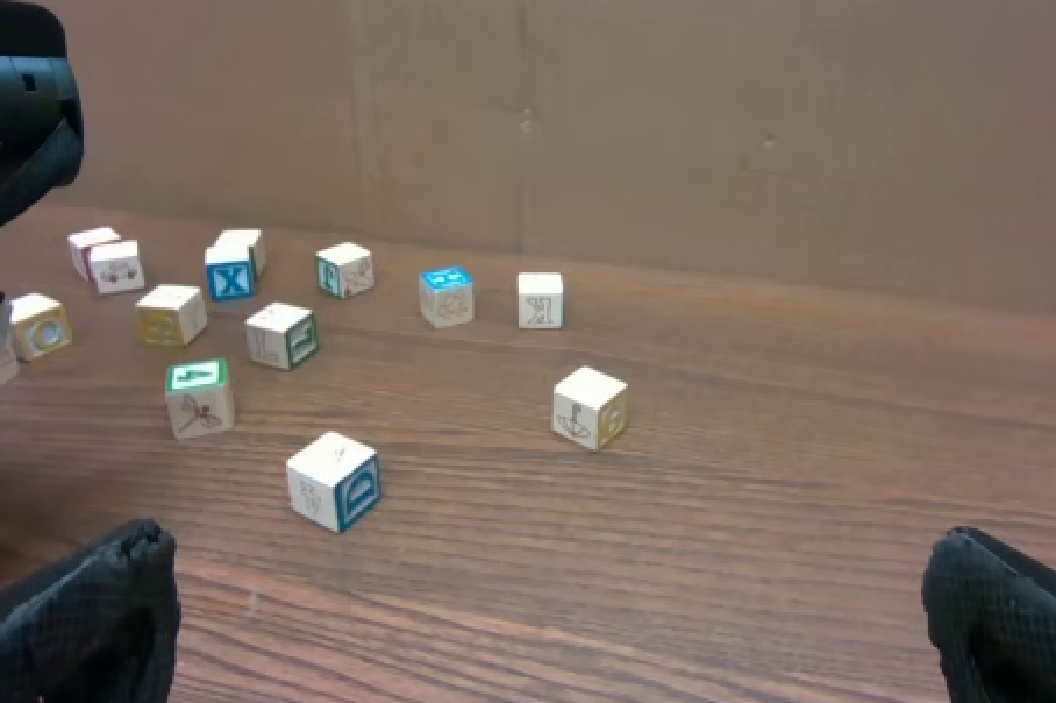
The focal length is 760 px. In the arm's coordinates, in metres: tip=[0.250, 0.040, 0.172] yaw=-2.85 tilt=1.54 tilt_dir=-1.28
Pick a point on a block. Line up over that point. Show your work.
Block: pixel (333, 478)
Where the gripper would land: below the image
Error right in the image ≈ -0.101 m
Error up in the image ≈ 0.197 m
Image right, in the arm's axes = (cos(yaw), sin(yaw)) = (cos(-2.85), sin(-2.85)) = (-0.958, -0.287)
Image up, in the arm's axes = (-sin(yaw), cos(yaw)) = (0.287, -0.958)
Move = error right * image right + error up * image up = -0.101 * (-0.958, -0.287) + 0.197 * (0.287, -0.958) = (0.153, -0.160) m
New position = tip + move = (0.250, 0.040) + (0.153, -0.160) = (0.403, -0.120) m
Length of the move = sqrt(0.153^2 + (-0.160)^2) = 0.221 m
Lined up before the move (within 0.02 m)? 0.221 >= 0.02, so no
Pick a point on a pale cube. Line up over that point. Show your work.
Pale cube: pixel (198, 392)
Where the gripper would land: below the image
Error right in the image ≈ -0.192 m
Error up in the image ≈ 0.265 m
Image right, in the arm's axes = (cos(yaw), sin(yaw)) = (cos(-2.85), sin(-2.85)) = (-0.958, -0.287)
Image up, in the arm's axes = (-sin(yaw), cos(yaw)) = (0.287, -0.958)
Move = error right * image right + error up * image up = -0.192 * (-0.958, -0.287) + 0.265 * (0.287, -0.958) = (0.260, -0.199) m
New position = tip + move = (0.250, 0.040) + (0.260, -0.199) = (0.510, -0.159) m
Length of the move = sqrt(0.260^2 + (-0.199)^2) = 0.327 m
Lined up before the move (within 0.02 m)? 0.327 >= 0.02, so no
